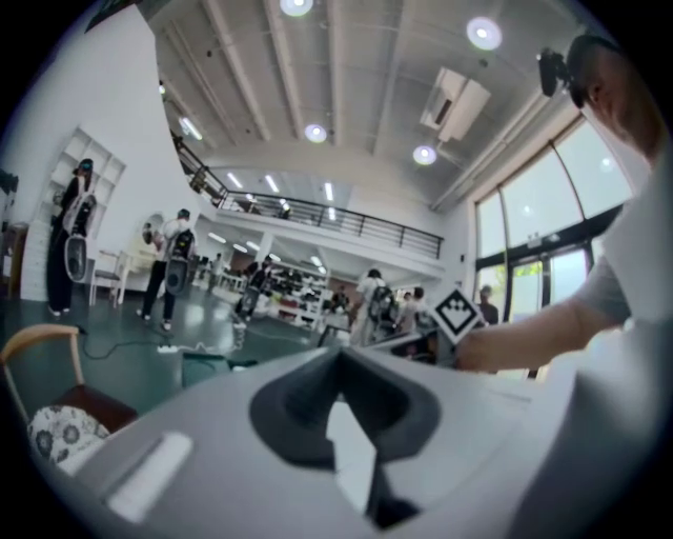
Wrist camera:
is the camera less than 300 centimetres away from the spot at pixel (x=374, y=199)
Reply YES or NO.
NO.
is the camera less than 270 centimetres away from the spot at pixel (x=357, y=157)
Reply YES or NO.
NO.
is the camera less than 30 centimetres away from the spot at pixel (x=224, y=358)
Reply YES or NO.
NO.
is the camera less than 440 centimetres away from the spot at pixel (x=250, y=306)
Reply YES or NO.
YES.
